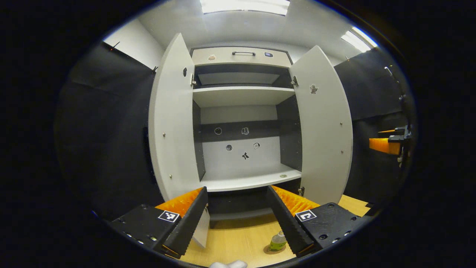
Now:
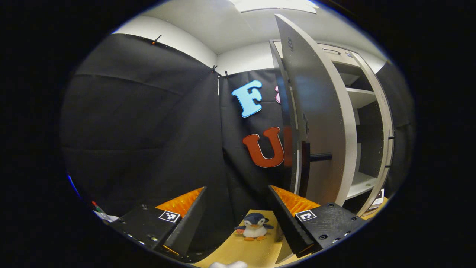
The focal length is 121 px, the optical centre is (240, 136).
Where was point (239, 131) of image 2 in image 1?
hidden
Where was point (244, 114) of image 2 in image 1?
hidden
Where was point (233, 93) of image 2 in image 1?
hidden
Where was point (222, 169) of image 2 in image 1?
hidden
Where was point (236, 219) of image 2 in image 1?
hidden
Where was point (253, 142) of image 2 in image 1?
hidden
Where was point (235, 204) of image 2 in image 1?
hidden
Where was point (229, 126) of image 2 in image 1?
hidden
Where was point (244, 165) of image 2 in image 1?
hidden
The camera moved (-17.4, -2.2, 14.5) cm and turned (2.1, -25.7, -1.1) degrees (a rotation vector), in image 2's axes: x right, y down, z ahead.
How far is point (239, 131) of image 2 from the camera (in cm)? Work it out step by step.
In image 1: hidden, so can't triangulate
Depth by eye ≈ 98.9 cm
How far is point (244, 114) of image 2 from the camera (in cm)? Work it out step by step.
In image 1: hidden, so can't triangulate
Depth by eye ≈ 97.4 cm
